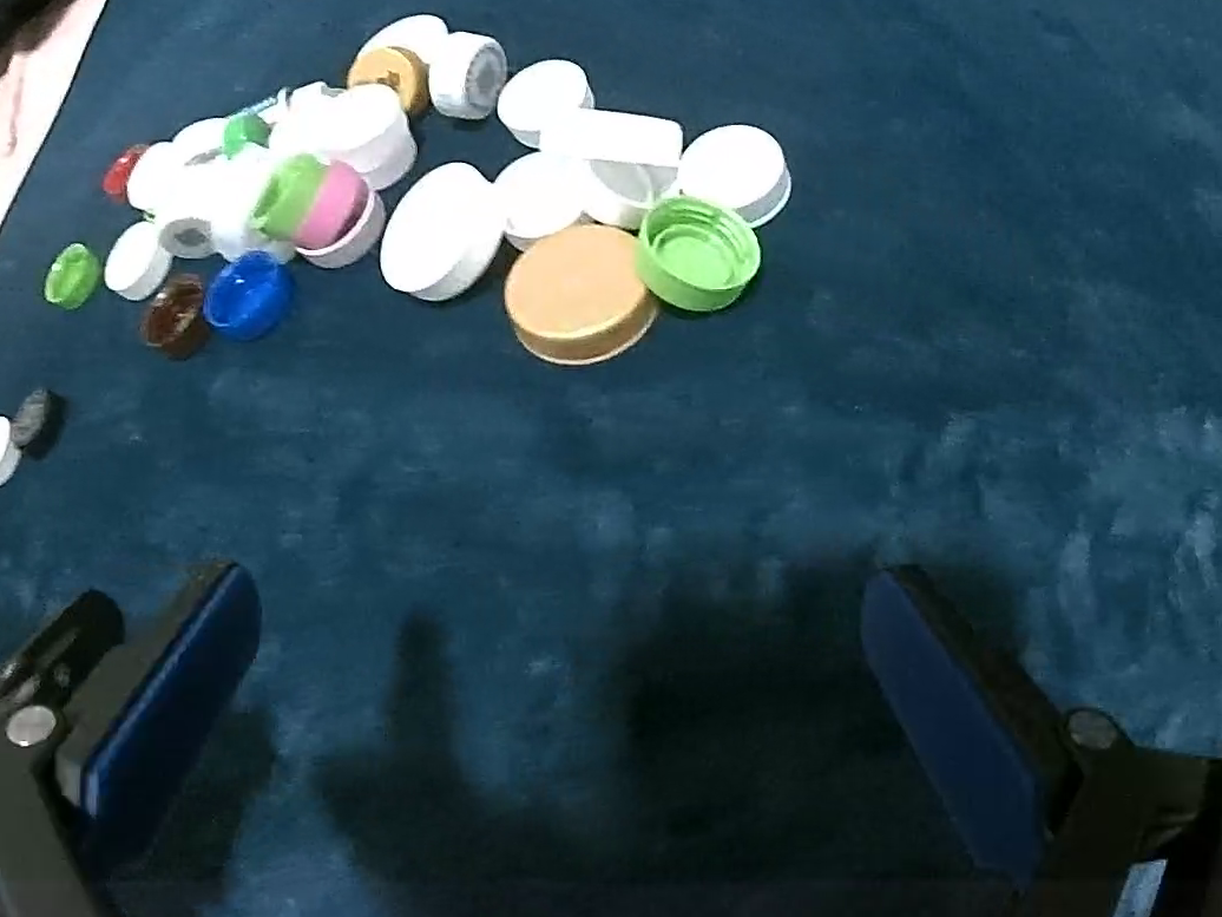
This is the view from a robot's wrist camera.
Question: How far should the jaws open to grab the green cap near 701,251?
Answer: 1.1 inches

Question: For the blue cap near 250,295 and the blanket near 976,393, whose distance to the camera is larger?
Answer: the blue cap

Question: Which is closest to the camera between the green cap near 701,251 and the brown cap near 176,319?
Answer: the green cap

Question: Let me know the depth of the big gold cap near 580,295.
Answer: 6.7 inches

